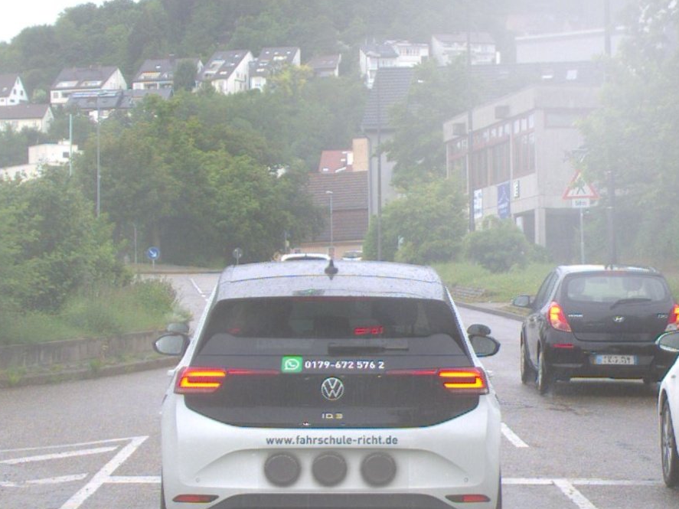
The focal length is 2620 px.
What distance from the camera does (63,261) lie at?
3135 cm

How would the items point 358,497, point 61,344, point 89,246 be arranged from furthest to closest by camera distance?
point 89,246, point 61,344, point 358,497

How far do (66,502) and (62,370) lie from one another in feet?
46.8

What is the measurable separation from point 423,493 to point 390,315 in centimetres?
89

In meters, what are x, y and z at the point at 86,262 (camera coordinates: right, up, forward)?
(-3.35, -0.11, 34.85)

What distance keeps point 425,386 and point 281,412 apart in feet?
2.36

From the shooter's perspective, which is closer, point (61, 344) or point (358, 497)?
point (358, 497)

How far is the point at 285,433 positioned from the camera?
12735mm

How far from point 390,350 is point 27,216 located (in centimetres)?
1859

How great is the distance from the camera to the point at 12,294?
31.0m

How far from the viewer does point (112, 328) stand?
34018 millimetres

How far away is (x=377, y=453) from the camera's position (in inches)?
496

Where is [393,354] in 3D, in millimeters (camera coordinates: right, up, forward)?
(261, -487, 12777)

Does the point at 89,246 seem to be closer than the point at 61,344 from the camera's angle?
No

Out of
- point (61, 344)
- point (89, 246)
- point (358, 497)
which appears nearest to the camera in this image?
point (358, 497)

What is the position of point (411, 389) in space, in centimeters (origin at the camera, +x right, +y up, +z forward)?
(35, -65, 1269)

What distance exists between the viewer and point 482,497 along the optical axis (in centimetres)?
1271

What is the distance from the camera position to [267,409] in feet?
41.7

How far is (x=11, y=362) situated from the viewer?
99.8 ft

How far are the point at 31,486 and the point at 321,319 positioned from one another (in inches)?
224

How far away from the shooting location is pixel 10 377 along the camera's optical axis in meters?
29.7

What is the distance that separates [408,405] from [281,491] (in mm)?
748

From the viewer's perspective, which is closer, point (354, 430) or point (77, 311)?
point (354, 430)
